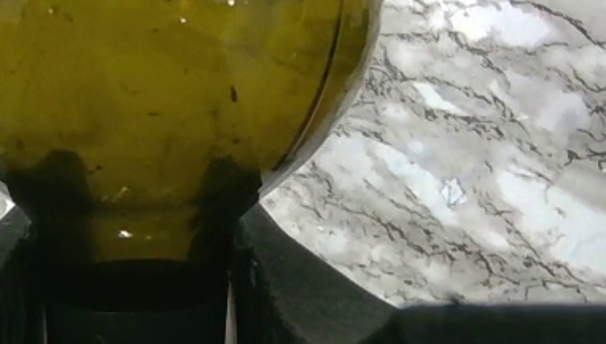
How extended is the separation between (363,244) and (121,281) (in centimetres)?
17.6

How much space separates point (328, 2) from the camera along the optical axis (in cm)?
8.8

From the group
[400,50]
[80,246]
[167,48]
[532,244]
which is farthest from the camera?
[532,244]

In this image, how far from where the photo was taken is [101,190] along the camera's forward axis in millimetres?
90

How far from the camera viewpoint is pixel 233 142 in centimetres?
8.9

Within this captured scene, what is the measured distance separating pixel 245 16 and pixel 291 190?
6.96 inches

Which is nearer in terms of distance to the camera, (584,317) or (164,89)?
(584,317)

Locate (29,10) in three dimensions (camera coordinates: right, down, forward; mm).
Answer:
(-32, -19, 75)

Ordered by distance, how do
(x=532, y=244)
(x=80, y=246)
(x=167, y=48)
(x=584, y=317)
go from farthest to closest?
(x=532, y=244) > (x=80, y=246) > (x=167, y=48) > (x=584, y=317)

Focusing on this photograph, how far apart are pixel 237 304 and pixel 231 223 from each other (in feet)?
0.040

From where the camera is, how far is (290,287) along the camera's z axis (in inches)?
3.51

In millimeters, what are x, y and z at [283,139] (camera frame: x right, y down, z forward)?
(-3, -4, 94)

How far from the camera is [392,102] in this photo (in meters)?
0.248

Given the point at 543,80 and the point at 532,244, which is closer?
the point at 543,80

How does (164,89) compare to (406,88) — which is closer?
(164,89)

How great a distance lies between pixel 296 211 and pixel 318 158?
0.071ft

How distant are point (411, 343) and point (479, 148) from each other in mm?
227

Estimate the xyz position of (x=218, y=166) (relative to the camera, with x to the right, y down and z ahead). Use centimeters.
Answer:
(-1.1, -0.1, 9.2)

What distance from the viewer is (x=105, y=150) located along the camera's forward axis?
85 mm

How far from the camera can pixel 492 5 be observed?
0.240 metres

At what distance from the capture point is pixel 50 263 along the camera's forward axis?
0.104 meters

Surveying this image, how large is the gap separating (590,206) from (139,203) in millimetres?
223

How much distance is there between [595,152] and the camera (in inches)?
10.56
